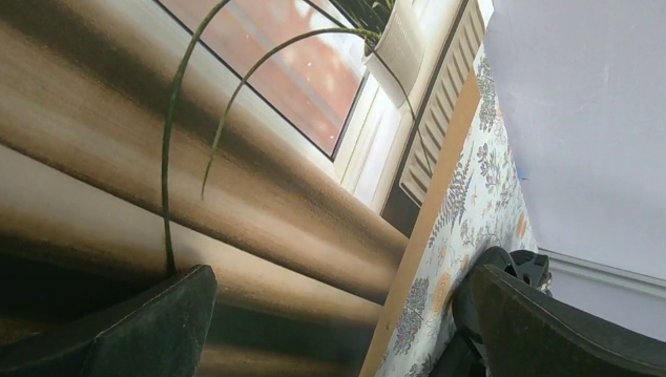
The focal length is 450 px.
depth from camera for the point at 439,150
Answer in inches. 11.6 inches
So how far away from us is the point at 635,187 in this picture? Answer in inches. 18.5 inches
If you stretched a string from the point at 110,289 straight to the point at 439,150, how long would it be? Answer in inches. 8.7 inches
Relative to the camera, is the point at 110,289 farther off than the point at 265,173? no
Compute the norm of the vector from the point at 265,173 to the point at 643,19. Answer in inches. 10.1 inches
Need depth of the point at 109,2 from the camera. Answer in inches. 4.4 inches
